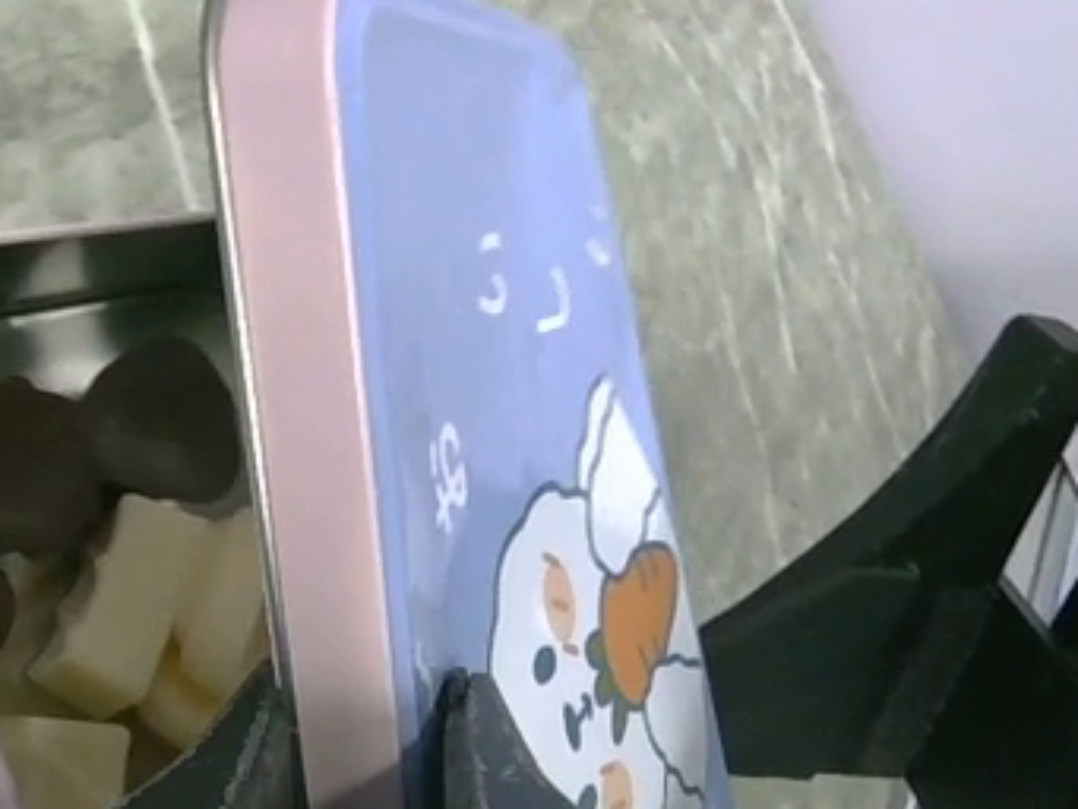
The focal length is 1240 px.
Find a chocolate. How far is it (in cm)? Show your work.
Pixel: (159, 421)
Edge pixels: (129, 352), (193, 500)
Apparent size = √((193 - 129)² + (500 - 352)²) = 161 px
Real size ≈ 2.9 cm
Depth = focal length × real size / apparent size = 1240 × 2.9 / 161 = 22.3 cm
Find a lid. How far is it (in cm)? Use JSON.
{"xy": [459, 494], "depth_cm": 14.3}
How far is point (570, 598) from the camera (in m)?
0.180
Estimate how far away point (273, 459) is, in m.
0.121
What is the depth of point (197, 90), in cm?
27.7
